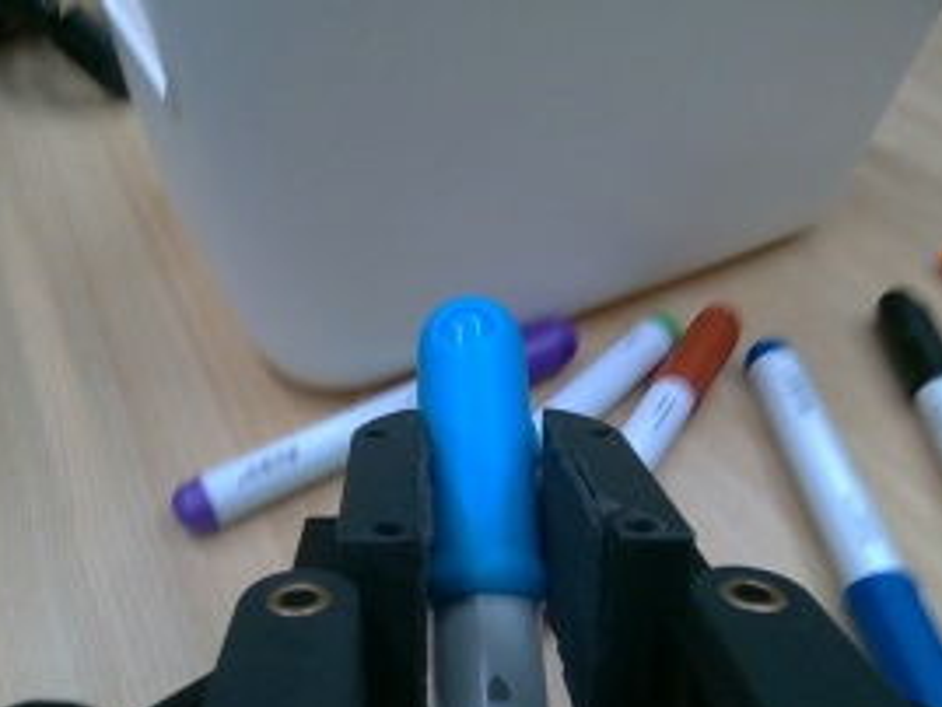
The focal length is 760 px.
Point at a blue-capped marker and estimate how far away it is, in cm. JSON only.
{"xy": [912, 656], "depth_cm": 17.6}
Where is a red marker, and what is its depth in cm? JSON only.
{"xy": [684, 376], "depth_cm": 23.4}
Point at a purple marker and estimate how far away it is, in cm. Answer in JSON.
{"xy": [299, 460], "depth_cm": 21.2}
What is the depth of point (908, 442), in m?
0.238
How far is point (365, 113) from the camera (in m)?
0.165
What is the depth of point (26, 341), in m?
0.260
